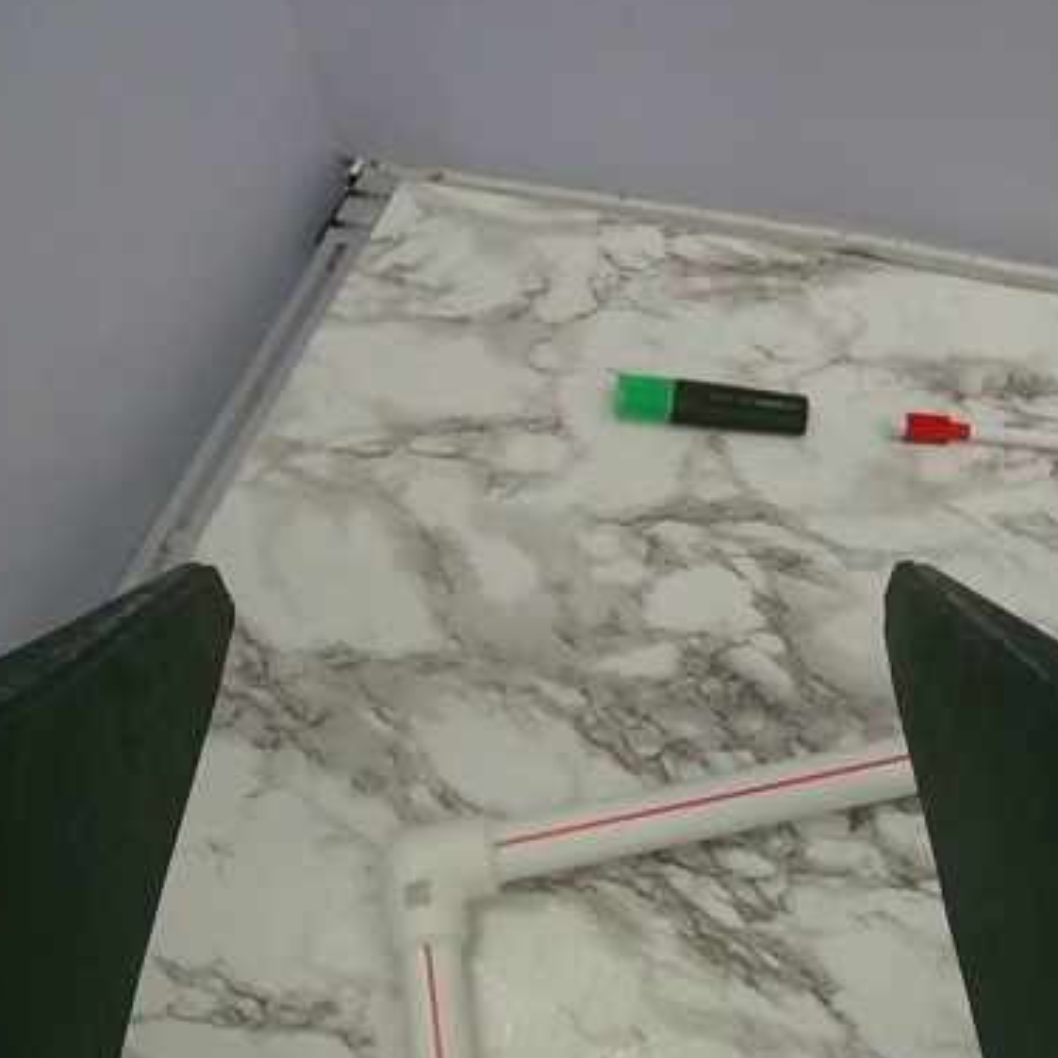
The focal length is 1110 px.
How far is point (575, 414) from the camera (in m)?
0.617
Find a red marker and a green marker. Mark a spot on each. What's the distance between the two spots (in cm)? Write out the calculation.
Red marker: pixel (926, 428), depth ~ 59.1 cm
Green marker: pixel (657, 400), depth ~ 60.4 cm
Difference across the image ~ 14.4 cm
Depth difference = 60.4 - 59.1 = 1.3 cm
Straight-line distance = sqrt(difference across the image**2 + depth difference**2) = sqrt(14.4**2 + 1.3**2) = 14.5 cm
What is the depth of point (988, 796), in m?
0.109
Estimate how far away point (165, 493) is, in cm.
63.8
